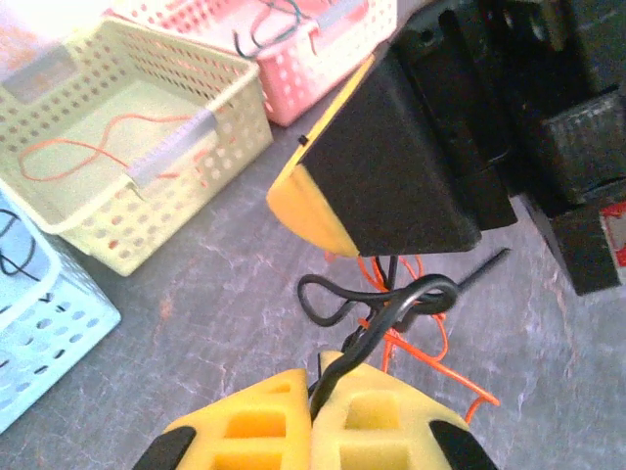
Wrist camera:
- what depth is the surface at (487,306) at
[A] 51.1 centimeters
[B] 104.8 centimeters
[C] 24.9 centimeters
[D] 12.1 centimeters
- [C]
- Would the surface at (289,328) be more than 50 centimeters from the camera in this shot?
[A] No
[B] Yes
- [A]
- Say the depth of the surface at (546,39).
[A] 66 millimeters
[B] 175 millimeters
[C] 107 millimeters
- [A]
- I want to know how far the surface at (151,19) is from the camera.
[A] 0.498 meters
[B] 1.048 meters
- [A]
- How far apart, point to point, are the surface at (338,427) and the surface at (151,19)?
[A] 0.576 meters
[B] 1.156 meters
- [A]
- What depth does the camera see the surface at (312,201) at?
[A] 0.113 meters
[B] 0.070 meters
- [A]
